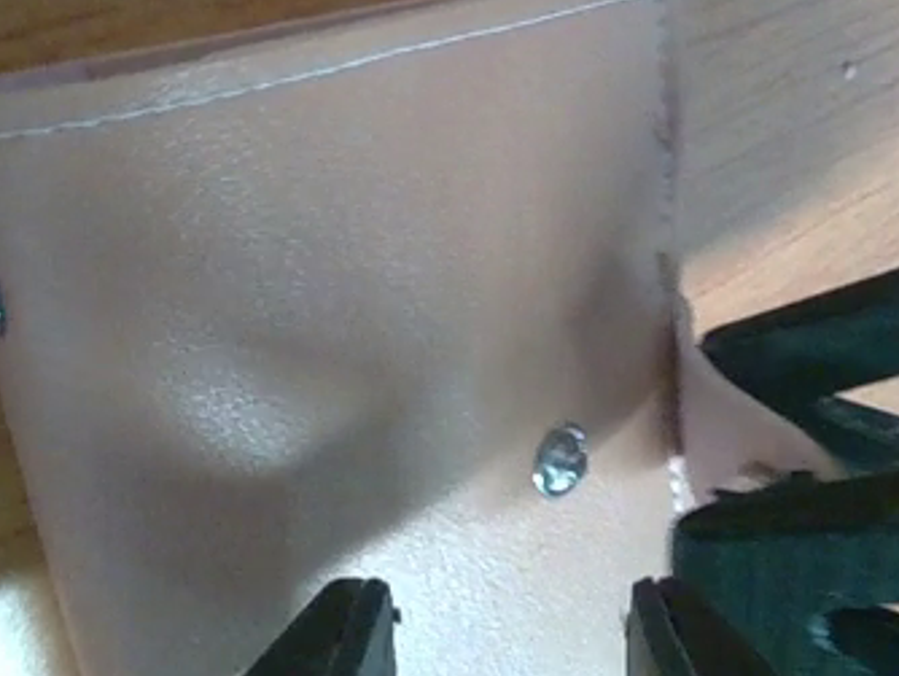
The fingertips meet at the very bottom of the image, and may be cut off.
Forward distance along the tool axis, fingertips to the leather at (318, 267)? roughly 1.3 cm
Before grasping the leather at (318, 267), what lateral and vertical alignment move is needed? left by 1.7 cm, then up by 3.2 cm
